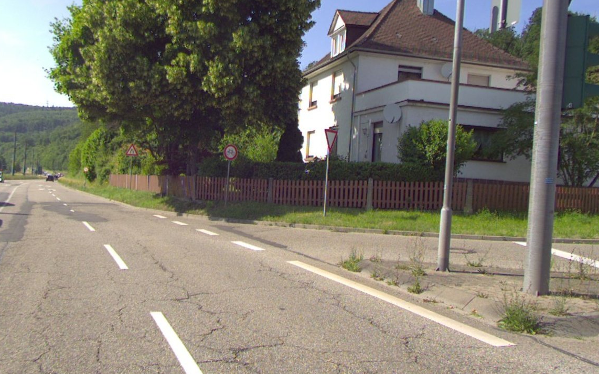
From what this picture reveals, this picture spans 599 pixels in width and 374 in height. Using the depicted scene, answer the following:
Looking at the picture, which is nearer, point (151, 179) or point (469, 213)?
point (469, 213)

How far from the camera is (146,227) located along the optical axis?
48.8ft

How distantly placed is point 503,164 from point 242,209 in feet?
41.1

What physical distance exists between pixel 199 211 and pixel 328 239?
25.8 feet

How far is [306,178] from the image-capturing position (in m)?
19.3

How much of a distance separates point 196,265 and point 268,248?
2.61 m

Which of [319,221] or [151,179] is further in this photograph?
[151,179]

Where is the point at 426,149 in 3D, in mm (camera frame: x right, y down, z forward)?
(4261, -1248, 18701)

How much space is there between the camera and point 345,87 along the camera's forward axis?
94.0 ft

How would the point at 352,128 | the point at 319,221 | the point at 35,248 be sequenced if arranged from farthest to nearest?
the point at 352,128 > the point at 319,221 > the point at 35,248

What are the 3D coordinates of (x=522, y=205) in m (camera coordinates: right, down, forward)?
(7.76, 0.63, 19.83)

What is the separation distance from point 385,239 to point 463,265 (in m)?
4.73

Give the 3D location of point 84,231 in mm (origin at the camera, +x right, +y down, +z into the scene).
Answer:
(-5704, 1149, 13168)

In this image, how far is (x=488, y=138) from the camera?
24.5 meters

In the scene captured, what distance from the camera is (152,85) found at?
18.0m

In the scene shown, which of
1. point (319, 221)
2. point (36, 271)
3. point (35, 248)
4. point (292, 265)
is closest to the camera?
point (36, 271)

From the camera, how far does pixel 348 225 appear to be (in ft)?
52.7

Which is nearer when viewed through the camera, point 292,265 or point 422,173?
point 292,265

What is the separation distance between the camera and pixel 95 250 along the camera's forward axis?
9.89 metres

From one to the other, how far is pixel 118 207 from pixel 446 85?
1558cm

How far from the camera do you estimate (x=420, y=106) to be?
22.8 m

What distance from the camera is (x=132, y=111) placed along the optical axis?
20192 millimetres

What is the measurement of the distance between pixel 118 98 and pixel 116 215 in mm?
4301
